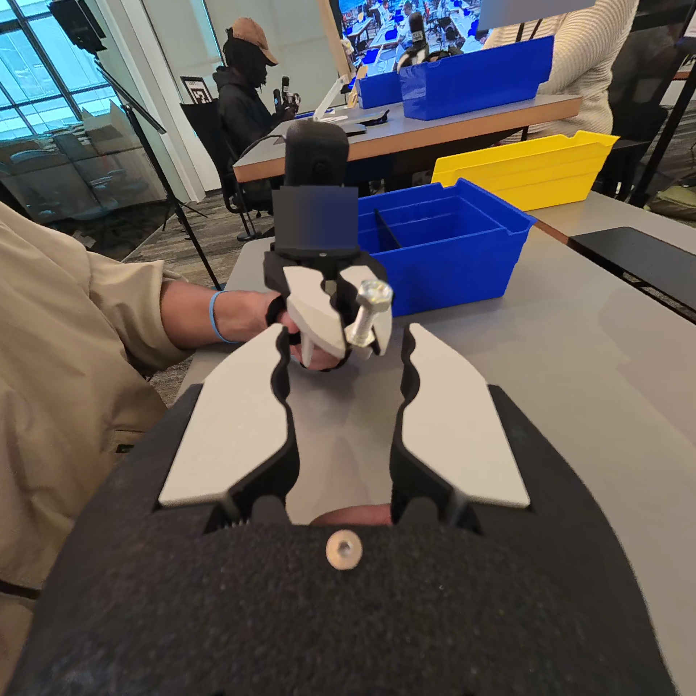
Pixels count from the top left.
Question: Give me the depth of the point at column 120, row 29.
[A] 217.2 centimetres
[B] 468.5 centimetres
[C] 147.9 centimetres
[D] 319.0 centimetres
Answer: D

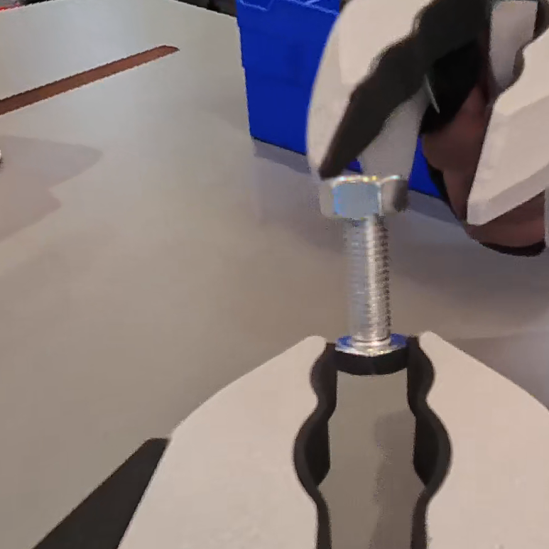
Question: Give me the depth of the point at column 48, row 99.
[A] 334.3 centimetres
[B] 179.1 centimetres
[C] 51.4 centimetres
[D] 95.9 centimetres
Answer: C

